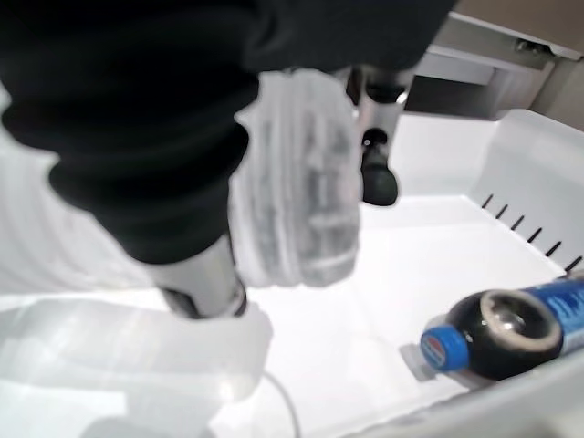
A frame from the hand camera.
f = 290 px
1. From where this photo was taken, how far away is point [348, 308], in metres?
0.250 metres.
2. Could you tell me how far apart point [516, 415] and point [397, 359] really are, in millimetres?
86 millimetres.
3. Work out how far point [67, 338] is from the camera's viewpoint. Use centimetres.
19.4 centimetres.
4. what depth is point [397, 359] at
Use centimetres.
22.0 centimetres.
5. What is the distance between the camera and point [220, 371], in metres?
0.195 metres.
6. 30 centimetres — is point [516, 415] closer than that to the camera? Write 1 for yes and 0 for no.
1
